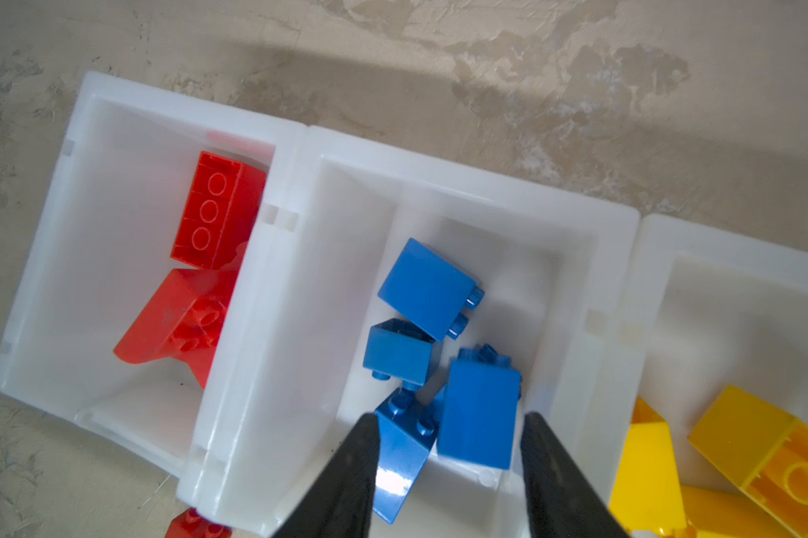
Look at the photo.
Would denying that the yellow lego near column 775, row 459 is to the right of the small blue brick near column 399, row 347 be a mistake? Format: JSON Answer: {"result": "yes"}
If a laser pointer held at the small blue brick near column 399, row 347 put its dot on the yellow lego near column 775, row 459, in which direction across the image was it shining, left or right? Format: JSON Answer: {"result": "right"}
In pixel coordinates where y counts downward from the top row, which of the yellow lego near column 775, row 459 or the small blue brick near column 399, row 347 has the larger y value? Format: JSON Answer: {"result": "the yellow lego"}
